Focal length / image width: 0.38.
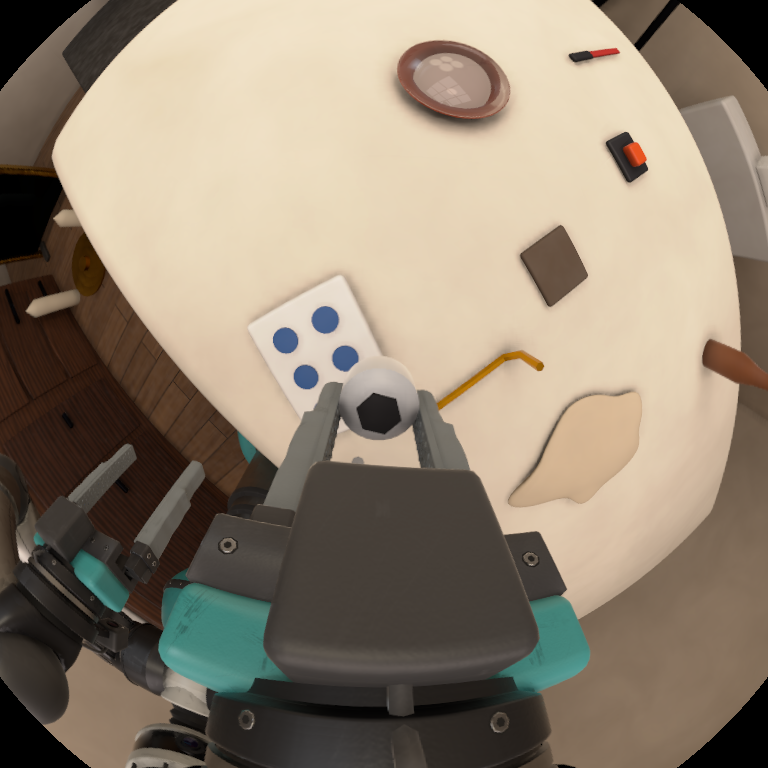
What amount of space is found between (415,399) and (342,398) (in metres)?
0.035

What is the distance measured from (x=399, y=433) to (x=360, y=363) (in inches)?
1.62

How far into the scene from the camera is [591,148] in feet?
0.691

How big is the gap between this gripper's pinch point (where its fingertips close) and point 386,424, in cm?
3.5

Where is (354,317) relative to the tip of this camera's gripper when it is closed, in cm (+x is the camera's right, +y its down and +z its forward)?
(-2.6, -7.5, 11.4)

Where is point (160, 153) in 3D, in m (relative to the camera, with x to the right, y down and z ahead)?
(-0.275, -0.284, 0.200)

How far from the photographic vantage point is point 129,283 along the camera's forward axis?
26.1 centimetres

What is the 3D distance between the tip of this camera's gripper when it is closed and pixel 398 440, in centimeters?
19.5

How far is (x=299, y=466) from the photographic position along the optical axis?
92 mm

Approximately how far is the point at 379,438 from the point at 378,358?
0.135 feet

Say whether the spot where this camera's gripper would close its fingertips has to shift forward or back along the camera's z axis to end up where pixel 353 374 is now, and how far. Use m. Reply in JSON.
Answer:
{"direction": "back", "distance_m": 0.028}

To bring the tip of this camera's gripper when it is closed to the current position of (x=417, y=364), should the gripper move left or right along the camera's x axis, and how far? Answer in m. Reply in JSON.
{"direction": "right", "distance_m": 0.040}

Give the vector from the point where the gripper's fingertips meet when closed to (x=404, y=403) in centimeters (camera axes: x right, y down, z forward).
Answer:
(1.3, 0.0, -3.2)

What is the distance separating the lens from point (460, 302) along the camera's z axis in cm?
29.1

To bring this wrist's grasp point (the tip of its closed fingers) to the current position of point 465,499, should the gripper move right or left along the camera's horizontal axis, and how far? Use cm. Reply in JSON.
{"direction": "right", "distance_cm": 1.7}

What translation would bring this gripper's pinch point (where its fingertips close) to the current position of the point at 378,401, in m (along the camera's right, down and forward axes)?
(0.001, -0.001, -0.037)

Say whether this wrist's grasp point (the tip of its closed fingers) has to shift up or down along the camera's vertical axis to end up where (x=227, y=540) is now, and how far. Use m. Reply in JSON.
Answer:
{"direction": "down", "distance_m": 0.025}

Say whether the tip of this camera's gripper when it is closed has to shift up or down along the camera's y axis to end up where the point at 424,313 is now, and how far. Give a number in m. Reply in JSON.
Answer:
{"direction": "up", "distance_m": 0.082}

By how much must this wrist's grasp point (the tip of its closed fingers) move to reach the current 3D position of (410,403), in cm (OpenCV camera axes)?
(1.6, 0.1, -3.0)

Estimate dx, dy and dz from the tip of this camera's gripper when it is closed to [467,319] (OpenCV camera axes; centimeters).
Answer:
(9.3, -7.8, 12.9)
